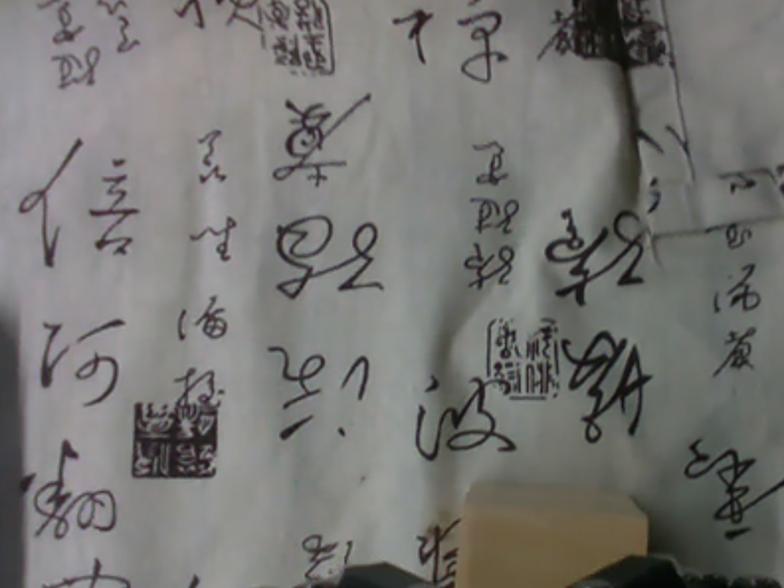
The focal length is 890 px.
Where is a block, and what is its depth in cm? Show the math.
Position in the image: (543, 533)
Opposite edges: (462, 543), (646, 543)
Span in pixels = 646 - 462 = 184 px
Real span ≈ 5.8 cm
Depth = focal length * real span / span in pixels = 890 * 5.8 / 184 = 28.1 cm
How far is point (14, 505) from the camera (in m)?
0.339
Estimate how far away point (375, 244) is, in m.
0.344
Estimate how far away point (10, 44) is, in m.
0.348
